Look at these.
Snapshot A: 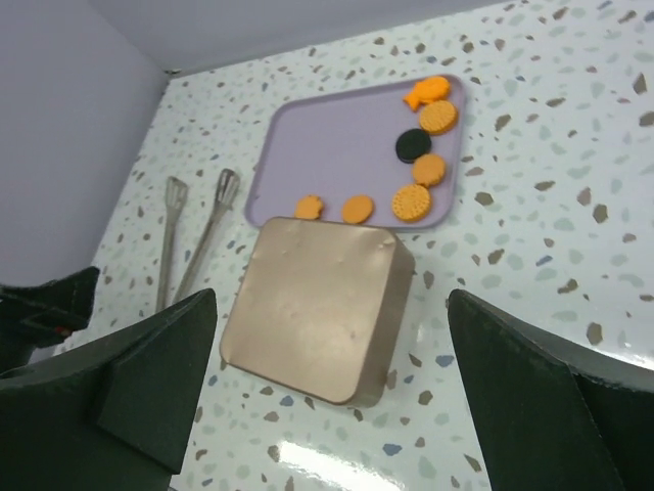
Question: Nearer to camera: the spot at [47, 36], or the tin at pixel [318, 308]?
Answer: The closer one is the tin at pixel [318, 308].

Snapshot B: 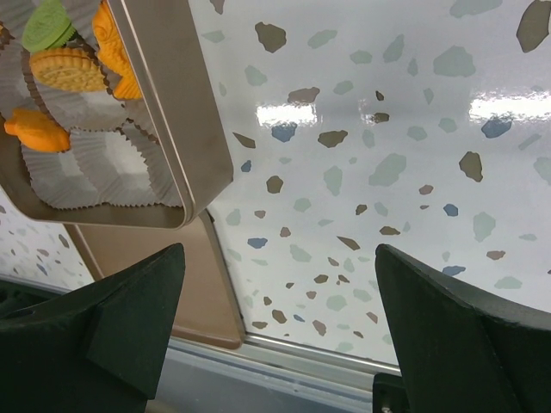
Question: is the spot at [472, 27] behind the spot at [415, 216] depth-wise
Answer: nope

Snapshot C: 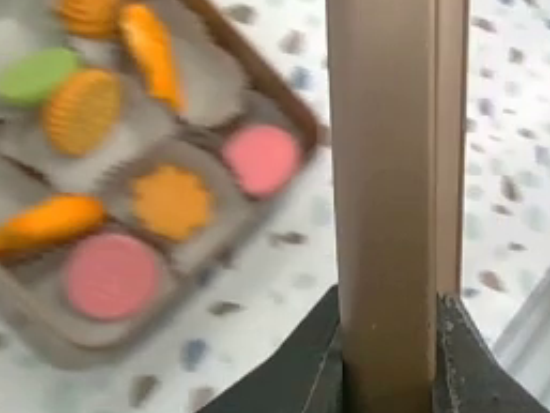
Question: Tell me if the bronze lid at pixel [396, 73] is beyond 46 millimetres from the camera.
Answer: yep

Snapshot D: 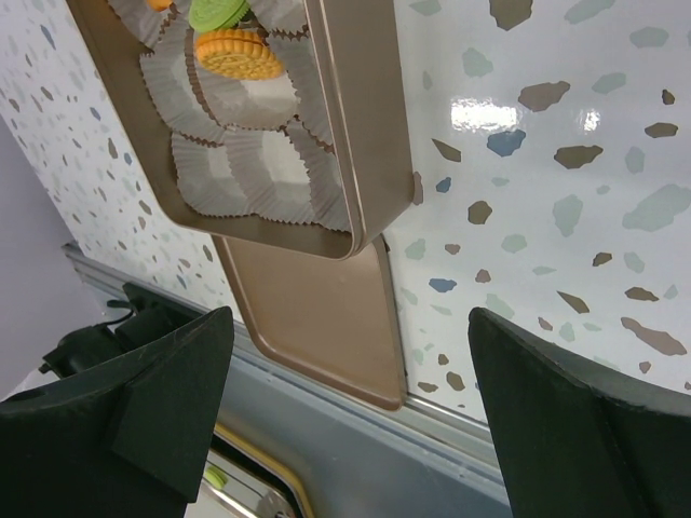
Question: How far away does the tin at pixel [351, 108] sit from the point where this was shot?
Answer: Roughly 186 millimetres.

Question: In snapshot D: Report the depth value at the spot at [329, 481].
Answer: The camera is 575 millimetres from the spot at [329, 481].

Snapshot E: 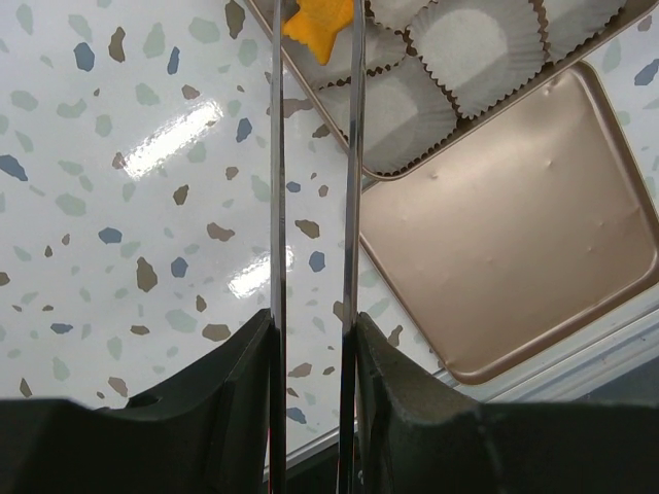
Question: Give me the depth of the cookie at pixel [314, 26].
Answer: Estimated at 194 millimetres.

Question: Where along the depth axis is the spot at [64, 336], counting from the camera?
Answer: Estimated at 302 millimetres.

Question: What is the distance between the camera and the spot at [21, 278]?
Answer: The depth is 286 millimetres.

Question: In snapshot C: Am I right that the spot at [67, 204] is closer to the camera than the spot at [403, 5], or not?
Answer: nope

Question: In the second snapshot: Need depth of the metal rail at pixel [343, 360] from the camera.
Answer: Estimated at 326 millimetres.

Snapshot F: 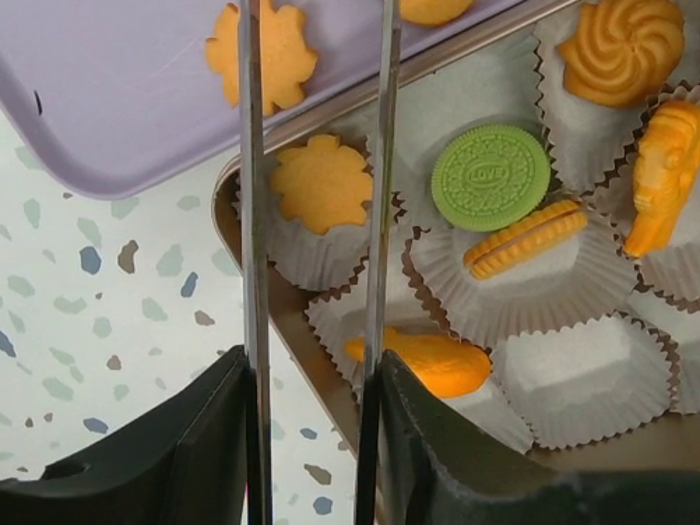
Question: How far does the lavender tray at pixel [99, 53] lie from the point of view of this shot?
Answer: It's roughly 229 millimetres from the lens.

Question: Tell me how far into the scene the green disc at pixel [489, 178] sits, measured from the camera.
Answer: Depth: 204 millimetres.

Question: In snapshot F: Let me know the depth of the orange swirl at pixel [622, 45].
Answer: Somewhere near 190 millimetres.

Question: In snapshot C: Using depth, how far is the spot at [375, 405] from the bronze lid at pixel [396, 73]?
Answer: It's about 42 millimetres.

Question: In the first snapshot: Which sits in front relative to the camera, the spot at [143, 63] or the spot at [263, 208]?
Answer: The spot at [263, 208] is in front.

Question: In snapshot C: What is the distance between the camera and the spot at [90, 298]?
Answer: About 448 millimetres.

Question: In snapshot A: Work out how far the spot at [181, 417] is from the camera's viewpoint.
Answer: About 116 millimetres.

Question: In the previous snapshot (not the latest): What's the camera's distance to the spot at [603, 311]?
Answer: That's 310 millimetres.

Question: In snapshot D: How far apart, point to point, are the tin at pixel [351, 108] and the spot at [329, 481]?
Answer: My estimate is 533 millimetres.

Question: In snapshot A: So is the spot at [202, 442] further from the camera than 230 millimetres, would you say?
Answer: yep

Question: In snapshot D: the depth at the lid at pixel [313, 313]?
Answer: It's roughly 377 millimetres from the lens.

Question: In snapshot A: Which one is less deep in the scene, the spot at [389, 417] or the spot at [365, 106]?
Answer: That's the spot at [389, 417].

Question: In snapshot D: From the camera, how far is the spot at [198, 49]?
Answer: 222 millimetres.

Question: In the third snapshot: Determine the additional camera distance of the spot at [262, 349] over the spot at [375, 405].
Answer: 385 millimetres.

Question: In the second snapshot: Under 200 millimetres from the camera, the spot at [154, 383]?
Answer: yep

